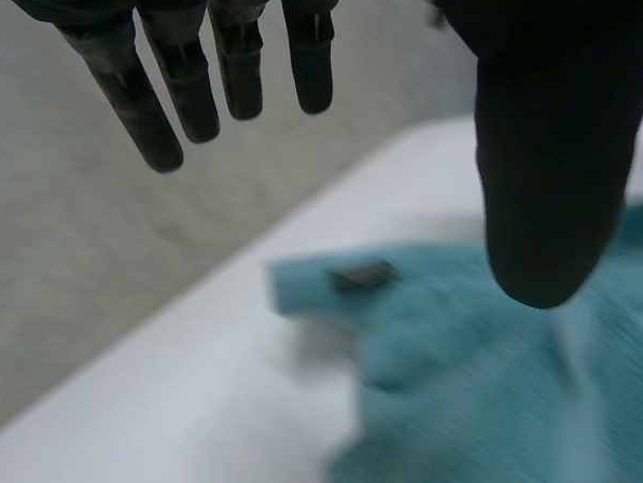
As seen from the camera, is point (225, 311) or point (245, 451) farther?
point (225, 311)

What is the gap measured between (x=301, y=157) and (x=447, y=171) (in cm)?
29.5

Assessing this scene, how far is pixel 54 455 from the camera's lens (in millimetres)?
479

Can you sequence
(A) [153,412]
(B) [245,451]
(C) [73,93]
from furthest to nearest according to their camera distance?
(C) [73,93], (A) [153,412], (B) [245,451]

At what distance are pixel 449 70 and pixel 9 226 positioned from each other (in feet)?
3.303

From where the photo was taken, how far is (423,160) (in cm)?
78.6

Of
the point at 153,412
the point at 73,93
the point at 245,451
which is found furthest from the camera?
the point at 73,93

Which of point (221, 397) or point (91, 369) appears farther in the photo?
point (91, 369)

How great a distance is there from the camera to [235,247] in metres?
0.777

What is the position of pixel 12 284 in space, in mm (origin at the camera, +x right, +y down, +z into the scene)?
(-431, 59, 580)

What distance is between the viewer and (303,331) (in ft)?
1.578

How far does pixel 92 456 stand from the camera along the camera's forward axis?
44.9 cm

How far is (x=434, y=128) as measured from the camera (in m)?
0.943

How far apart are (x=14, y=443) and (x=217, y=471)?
14.19 inches

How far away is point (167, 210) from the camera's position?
0.698 m

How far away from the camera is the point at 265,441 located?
0.368 m

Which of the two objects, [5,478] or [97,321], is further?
[97,321]

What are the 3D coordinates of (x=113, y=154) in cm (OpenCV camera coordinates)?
(-31.8, -13.3, 64.0)

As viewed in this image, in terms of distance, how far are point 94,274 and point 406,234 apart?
471 millimetres

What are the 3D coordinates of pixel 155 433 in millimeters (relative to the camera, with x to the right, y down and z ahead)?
(-174, 202, 439)

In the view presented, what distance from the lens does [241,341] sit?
0.522 m

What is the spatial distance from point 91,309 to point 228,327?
0.796 ft

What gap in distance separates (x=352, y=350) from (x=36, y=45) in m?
0.580
